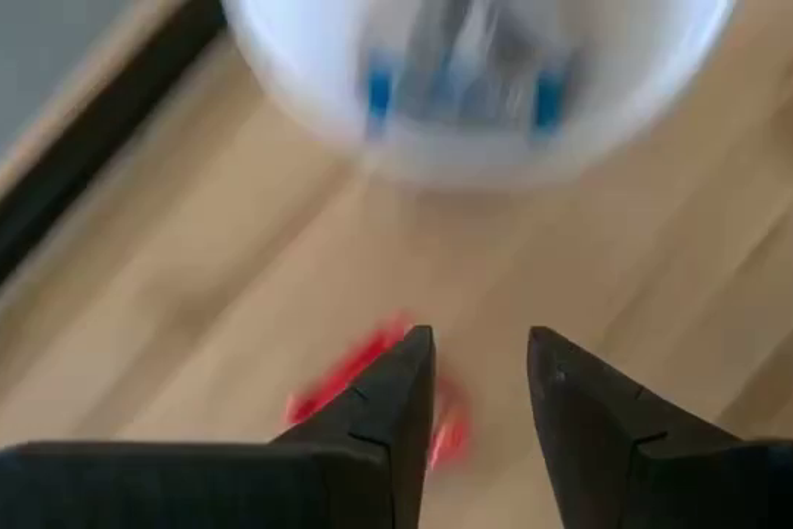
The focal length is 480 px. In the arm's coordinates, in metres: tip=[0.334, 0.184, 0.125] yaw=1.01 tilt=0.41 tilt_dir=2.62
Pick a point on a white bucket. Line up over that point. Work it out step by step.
White bucket: at (300, 36)
Spot straight below the gripper: (467, 320)
Gap right in the picture ≈ -0.054 m
Gap up in the picture ≈ 0.092 m
Picture right, in the arm's axes = (cos(yaw), sin(yaw)) = (cos(1.01), sin(1.01)) = (0.532, 0.847)
Picture up, in the arm's axes = (-sin(yaw), cos(yaw)) = (-0.847, 0.532)
Move = gap right × picture right + gap up × picture up = -0.054 × (0.532, 0.847) + 0.092 × (-0.847, 0.532) = (-0.107, 0.003) m
New position = tip + move = (0.334, 0.184) + (-0.107, 0.003) = (0.227, 0.187) m
Length of the move = √((-0.107)² + 0.003²) = 0.107 m
Lined up already (within 0.02 m)? 0.107 ≥ 0.02, so no
